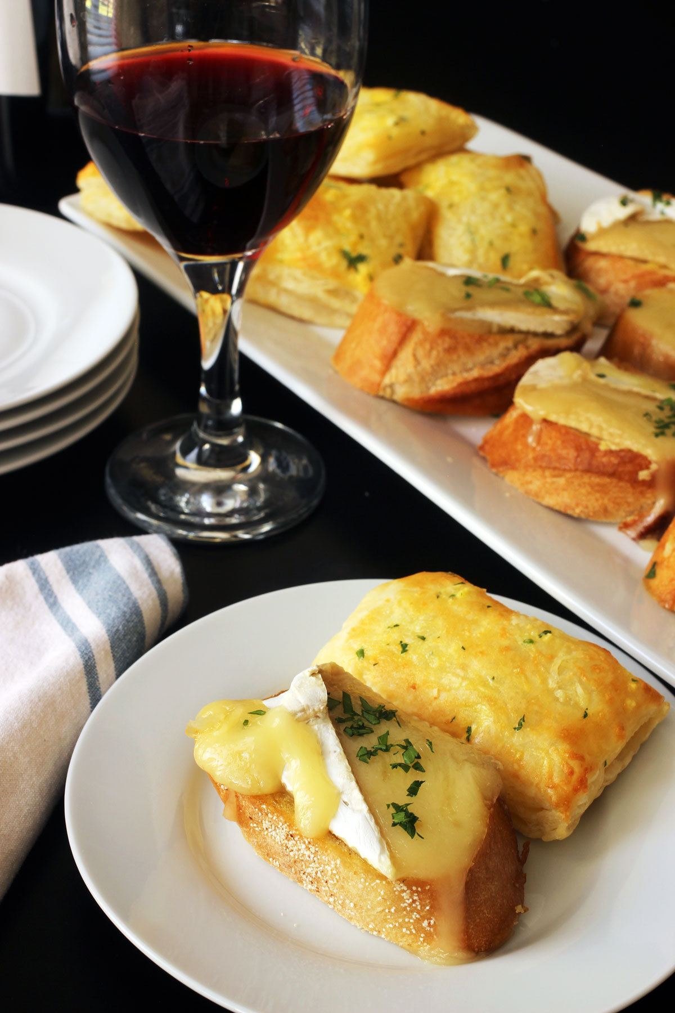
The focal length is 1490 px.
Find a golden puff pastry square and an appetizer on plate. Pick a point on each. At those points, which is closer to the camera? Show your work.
Golden puff pastry square: pixel (338, 249), depth ≈ 62.9 cm
Appetizer on plate: pixel (368, 812), depth ≈ 34.8 cm
Comparison: 34.8 < 62.9
Closer to the camera: appetizer on plate
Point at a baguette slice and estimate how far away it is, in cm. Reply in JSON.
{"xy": [383, 897], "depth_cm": 34.9}
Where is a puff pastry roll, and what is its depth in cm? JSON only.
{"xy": [502, 692], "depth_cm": 39.1}
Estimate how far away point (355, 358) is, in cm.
57.6
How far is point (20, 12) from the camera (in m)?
0.659
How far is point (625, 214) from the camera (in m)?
0.684
